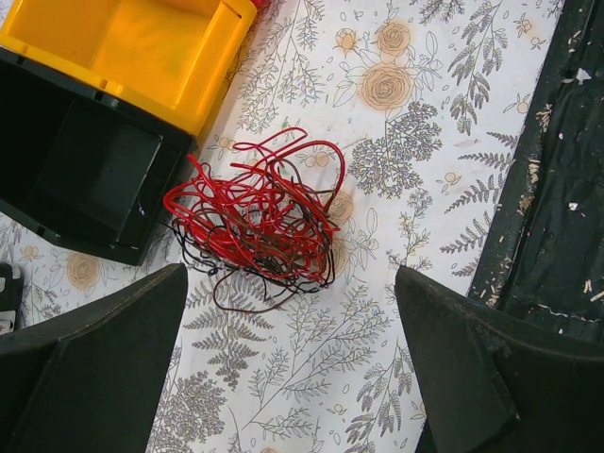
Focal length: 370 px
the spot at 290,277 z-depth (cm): 26.8
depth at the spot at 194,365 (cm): 32.3
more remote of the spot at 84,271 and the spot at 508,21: spot at 84,271
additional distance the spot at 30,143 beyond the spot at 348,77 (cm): 4.9
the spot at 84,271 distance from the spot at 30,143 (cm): 13.6
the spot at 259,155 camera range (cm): 32.4
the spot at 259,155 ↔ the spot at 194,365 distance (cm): 19.2
